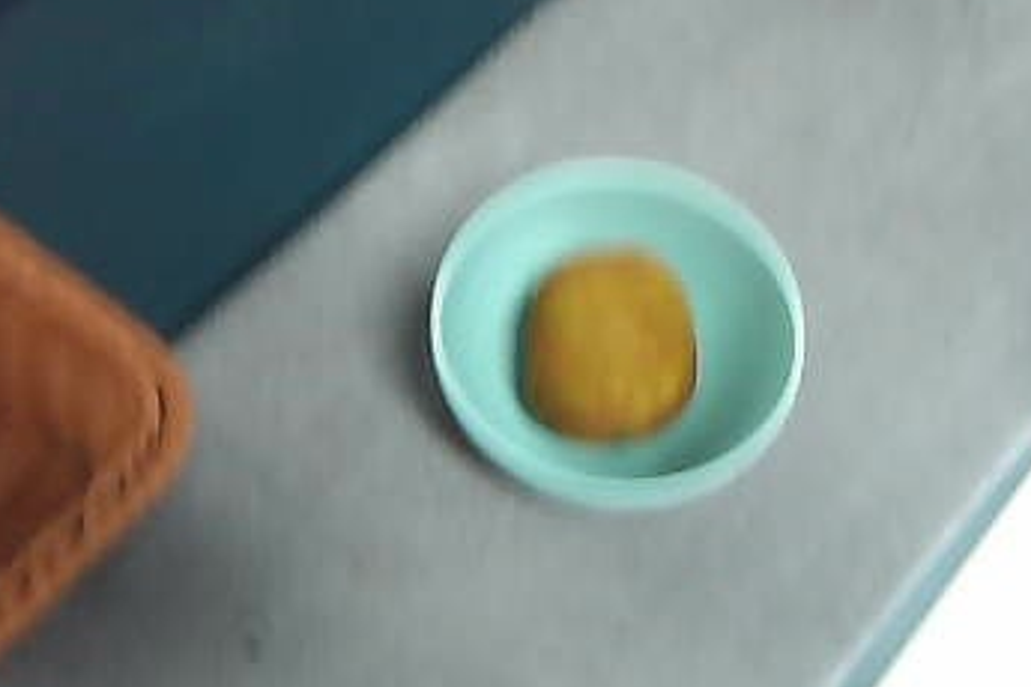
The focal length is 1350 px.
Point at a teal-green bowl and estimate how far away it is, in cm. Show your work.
Location: (566, 210)
Endpoints: (617, 159), (617, 509)
Apparent size = 509 − 159 = 350 px
Real size ≈ 12.1 cm
Depth = focal length × real size / apparent size = 1350 × 12.1 / 350 = 46.7 cm
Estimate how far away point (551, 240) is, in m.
0.47
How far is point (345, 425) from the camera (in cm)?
47.4
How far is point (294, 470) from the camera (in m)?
0.47
